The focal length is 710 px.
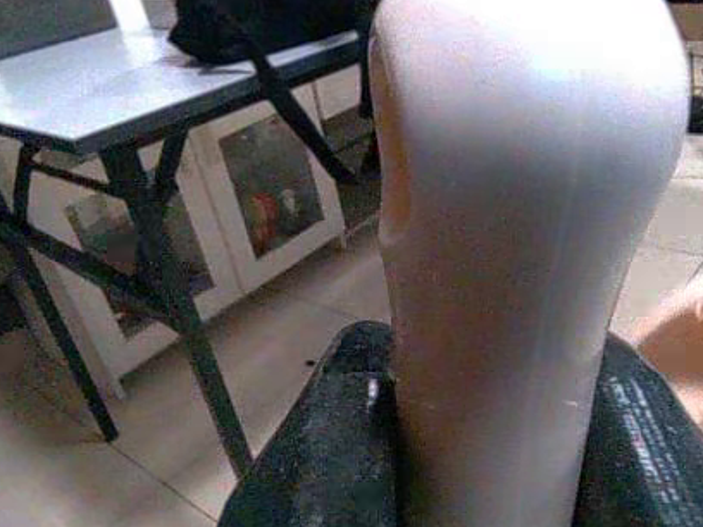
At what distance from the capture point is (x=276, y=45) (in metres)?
0.750

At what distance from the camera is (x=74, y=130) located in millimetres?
624

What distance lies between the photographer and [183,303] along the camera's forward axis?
74.1 cm

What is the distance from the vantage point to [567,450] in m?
0.064

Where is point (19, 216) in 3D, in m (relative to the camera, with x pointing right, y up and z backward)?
(-0.474, 0.067, -1.060)

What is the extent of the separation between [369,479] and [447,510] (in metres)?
0.011

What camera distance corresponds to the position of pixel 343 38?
0.758m

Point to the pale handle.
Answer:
[522,219]

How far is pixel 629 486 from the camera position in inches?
2.41

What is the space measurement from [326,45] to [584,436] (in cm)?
72.0

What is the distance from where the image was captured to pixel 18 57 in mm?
1113

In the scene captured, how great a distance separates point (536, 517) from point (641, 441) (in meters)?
0.012

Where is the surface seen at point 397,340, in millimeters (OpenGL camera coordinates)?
(4, -7, -64)

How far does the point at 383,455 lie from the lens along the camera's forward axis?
65 mm
